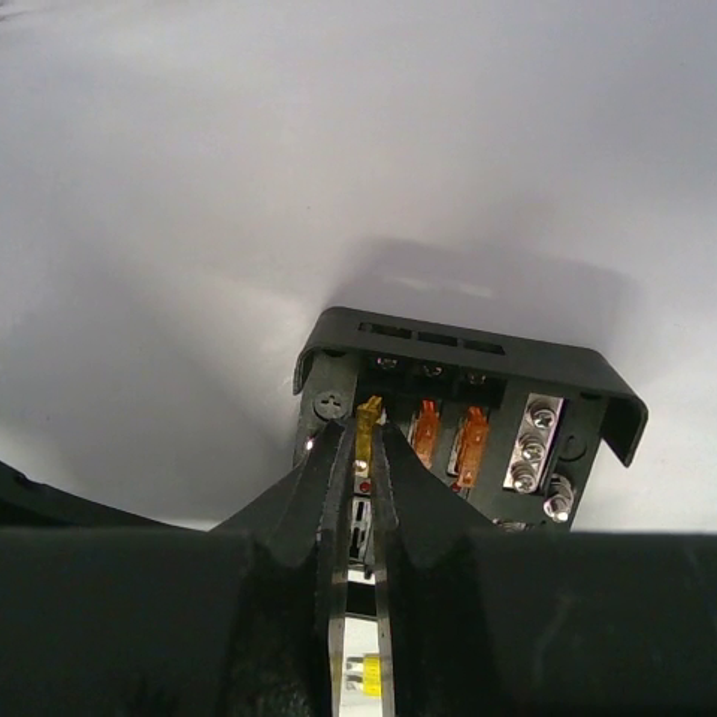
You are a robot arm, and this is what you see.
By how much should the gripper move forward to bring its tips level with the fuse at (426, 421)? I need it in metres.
0.007
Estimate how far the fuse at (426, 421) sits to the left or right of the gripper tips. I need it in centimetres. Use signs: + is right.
2.0
